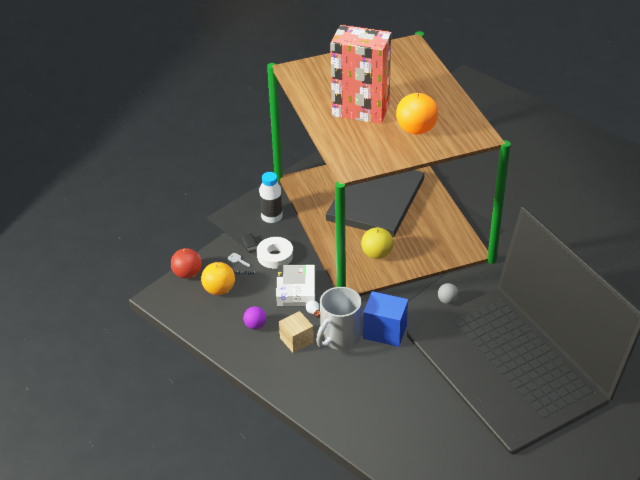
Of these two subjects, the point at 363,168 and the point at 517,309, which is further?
the point at 517,309

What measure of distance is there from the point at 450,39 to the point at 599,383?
228.7 centimetres

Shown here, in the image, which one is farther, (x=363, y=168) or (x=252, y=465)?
(x=252, y=465)

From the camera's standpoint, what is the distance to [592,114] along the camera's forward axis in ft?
11.895

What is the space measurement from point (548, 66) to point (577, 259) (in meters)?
2.082

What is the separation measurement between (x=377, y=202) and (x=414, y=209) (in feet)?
0.263

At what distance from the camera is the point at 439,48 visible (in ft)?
12.913

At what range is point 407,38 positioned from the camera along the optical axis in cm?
223.9

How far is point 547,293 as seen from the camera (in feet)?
6.491

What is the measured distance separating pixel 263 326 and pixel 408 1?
7.926 ft

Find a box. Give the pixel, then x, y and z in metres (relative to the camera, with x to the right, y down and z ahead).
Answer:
(379, 202), at (0.124, -0.078, 2.270)

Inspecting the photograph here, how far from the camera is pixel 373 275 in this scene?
2.141 meters

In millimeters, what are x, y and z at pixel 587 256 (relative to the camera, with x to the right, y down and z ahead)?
(535, 33, 2182)

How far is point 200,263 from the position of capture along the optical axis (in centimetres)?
214.5

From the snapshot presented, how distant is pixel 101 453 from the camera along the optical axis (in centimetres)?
266.3

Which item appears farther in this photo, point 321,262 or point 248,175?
point 248,175

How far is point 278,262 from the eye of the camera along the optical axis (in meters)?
2.165

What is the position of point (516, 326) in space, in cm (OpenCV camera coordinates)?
(36.6, 16.1, 203.2)
